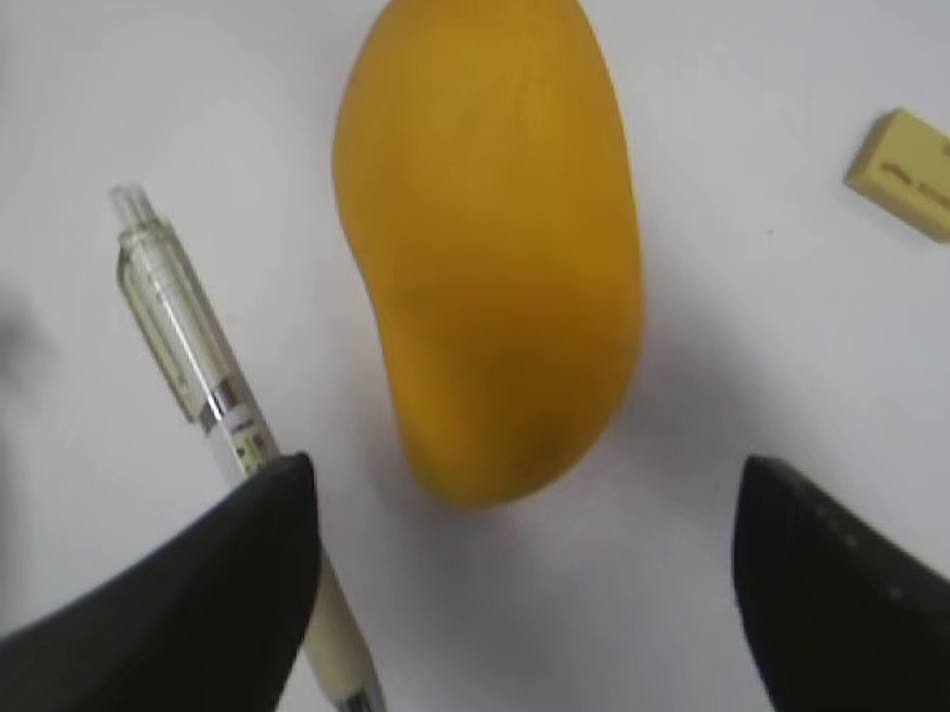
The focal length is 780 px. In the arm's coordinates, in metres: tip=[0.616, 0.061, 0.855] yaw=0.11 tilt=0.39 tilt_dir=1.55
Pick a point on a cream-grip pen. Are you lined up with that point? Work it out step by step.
Cream-grip pen: at (164, 292)
Where the gripper would land: (512, 483)
Gap right in the image ≈ -0.081 m
Gap up in the image ≈ 0.038 m
Image right, in the arm's axes = (cos(yaw), sin(yaw)) = (cos(0.11), sin(0.11)) = (0.994, 0.110)
Image up, in the arm's axes = (-sin(yaw), cos(yaw)) = (-0.110, 0.994)
Move = gap right × image right + gap up × image up = -0.081 × (0.994, 0.110) + 0.038 × (-0.110, 0.994) = (-0.085, 0.029) m
Target = tip + move = (0.616, 0.061) + (-0.085, 0.029) = (0.531, 0.090) m
Distance to move = √((-0.085)² + 0.029²) = 0.090 m
Lined up (within 0.02 m)? 0.090 ≥ 0.02, so no
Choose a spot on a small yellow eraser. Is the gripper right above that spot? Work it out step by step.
Small yellow eraser: at (911, 168)
Where the gripper would land: (512, 483)
Gap right in the image ≈ 0.102 m
Gap up in the image ≈ 0.071 m
Image right, in the arm's axes = (cos(yaw), sin(yaw)) = (cos(0.11), sin(0.11)) = (0.994, 0.110)
Image up, in the arm's axes = (-sin(yaw), cos(yaw)) = (-0.110, 0.994)
Move = gap right × image right + gap up × image up = 0.102 × (0.994, 0.110) + 0.071 × (-0.110, 0.994) = (0.094, 0.082) m
Target = tip + move = (0.616, 0.061) + (0.094, 0.082) = (0.710, 0.143) m
Distance to move = √(0.094² + 0.082²) = 0.125 m
Lined up (within 0.02 m)? 0.125 ≥ 0.02, so no
